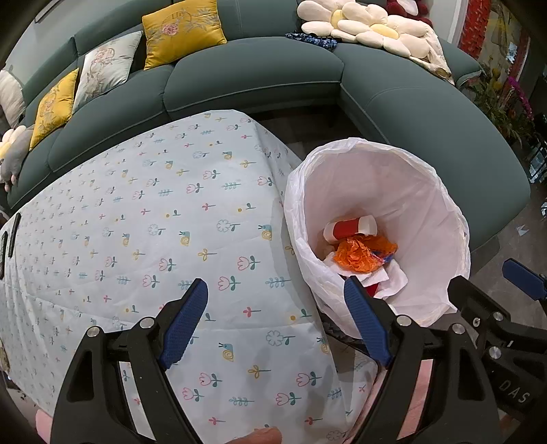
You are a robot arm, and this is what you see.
distance camera the spot at (238, 315)
Give it in mm. Reply in plain English.
194 millimetres from the camera.
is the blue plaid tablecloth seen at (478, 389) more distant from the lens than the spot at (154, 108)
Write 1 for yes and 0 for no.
No blue plaid tablecloth in view, so I can't say.
Does the spot at (331, 198) fall at a range of less than 500 millimetres from the camera? Write 1 for yes and 0 for no.
1
What depth does the camera see the teal sofa seen at (256, 71) at? Give it in mm. Reply in plain English.
The teal sofa seen at (256, 71) sits about 606 millimetres away.
What's the z-distance of the pale floral cloth seen at (154, 212) from the camera? Give it in mm. Reply in plain English.
The pale floral cloth seen at (154, 212) sits about 255 millimetres away.
Estimate the camera's range to the bin seen at (379, 178). Give it in mm. Reply in plain English.
Somewhere near 308 millimetres.
